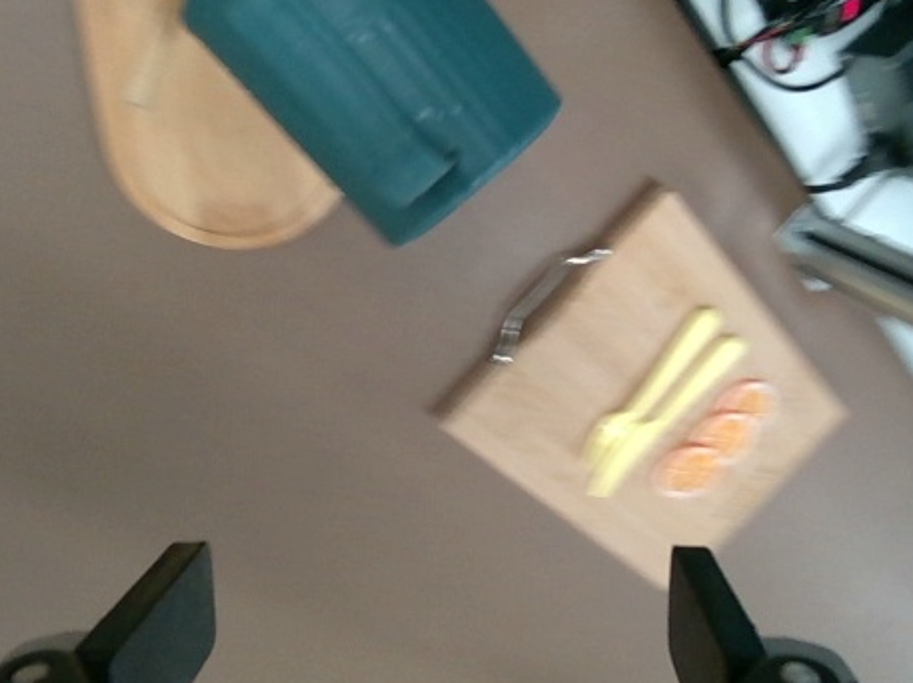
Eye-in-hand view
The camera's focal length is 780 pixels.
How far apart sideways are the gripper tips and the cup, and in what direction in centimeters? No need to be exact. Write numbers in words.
two centimetres left
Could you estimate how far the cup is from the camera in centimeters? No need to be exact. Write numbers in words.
twenty-one centimetres
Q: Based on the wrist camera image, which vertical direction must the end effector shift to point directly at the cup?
up
